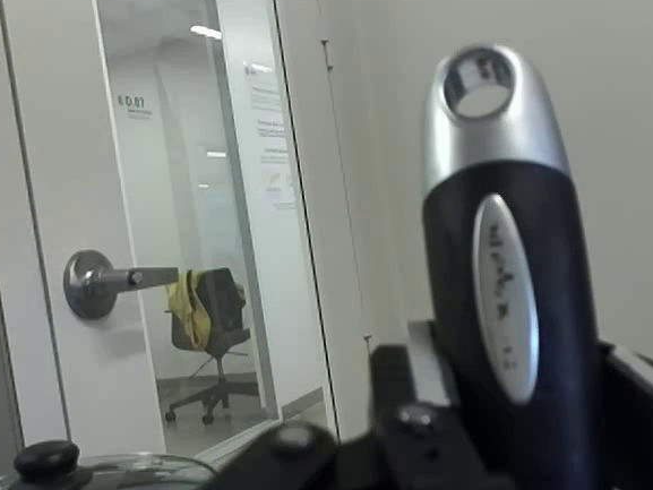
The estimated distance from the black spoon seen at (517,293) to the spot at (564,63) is 177.2 cm.
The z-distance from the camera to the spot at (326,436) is 12.0 cm.
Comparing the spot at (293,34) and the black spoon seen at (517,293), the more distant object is the spot at (293,34).
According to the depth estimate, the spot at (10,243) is 106.5 cm from the camera.
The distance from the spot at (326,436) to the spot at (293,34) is 186.9 cm.
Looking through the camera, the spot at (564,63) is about 179.9 cm away.
